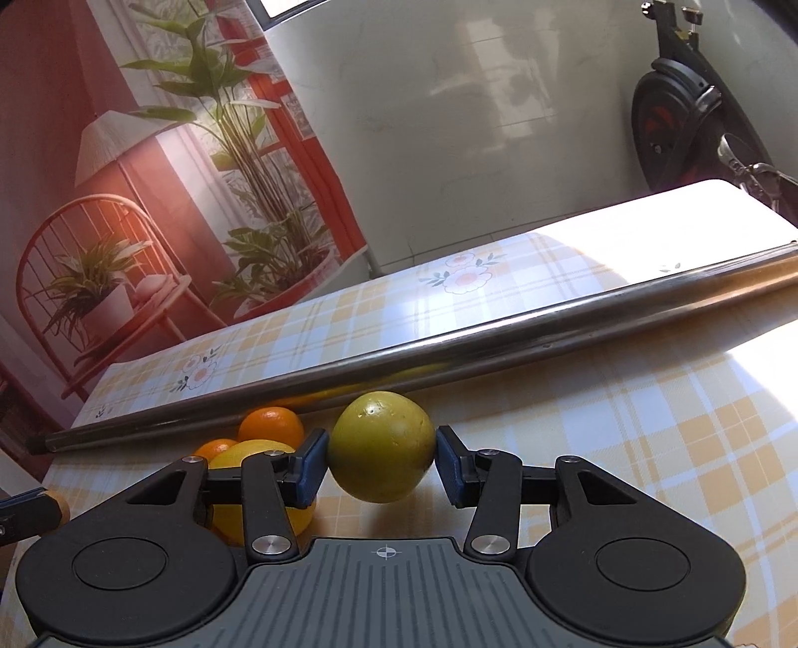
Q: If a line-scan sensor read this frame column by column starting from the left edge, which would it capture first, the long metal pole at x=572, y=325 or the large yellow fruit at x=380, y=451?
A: the large yellow fruit
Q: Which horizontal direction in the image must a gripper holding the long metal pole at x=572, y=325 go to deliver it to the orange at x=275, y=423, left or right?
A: left
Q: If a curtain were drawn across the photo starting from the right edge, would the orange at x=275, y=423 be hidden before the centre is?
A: no
